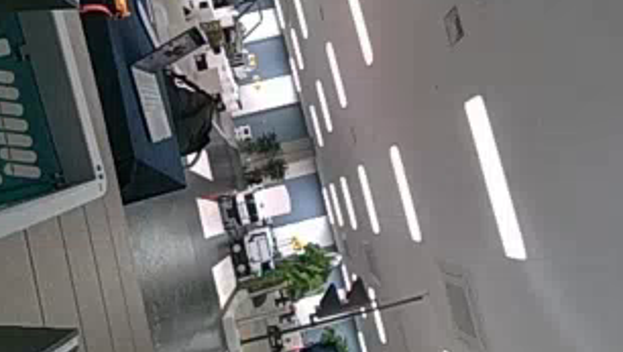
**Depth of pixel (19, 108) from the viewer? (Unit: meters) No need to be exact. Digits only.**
0.34

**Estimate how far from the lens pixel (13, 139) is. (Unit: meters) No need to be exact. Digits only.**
0.34

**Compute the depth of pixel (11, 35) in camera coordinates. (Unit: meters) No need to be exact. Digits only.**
0.33

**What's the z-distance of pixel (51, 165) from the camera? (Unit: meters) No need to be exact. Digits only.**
0.34

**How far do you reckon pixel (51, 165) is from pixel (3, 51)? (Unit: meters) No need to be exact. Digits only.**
0.10

